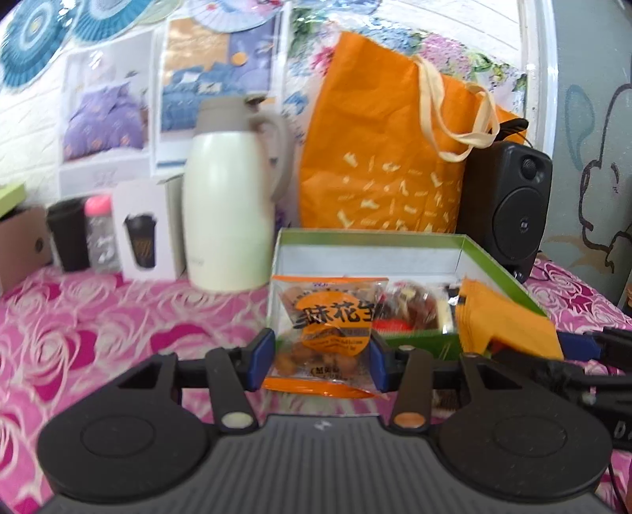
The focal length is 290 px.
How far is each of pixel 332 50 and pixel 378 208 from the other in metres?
0.26

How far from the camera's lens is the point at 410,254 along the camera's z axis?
0.42 metres

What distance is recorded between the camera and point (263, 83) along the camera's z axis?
1.263 ft

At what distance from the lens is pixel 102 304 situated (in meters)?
0.30

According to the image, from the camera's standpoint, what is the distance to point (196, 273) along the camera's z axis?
1.211 ft

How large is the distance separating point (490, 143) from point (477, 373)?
378 millimetres

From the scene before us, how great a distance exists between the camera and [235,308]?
335mm

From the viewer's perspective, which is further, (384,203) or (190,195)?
(384,203)

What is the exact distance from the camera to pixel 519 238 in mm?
384

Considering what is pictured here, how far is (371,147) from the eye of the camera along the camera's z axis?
0.39 meters

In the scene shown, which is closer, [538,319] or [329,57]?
[538,319]

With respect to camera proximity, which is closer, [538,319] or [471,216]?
[538,319]

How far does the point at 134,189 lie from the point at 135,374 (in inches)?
14.05

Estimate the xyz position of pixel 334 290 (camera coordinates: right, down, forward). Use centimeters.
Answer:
(0.4, 1.4, 15.0)

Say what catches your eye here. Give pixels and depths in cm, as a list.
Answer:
- peanut packet (330, 331): 13.2 cm
- green box (499, 271): 32.7 cm
- pink rose cloth (98, 316): 27.7 cm

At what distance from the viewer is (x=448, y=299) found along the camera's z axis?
27.8cm

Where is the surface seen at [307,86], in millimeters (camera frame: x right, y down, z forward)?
(-27, -270, 394)

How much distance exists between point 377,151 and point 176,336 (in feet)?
1.14
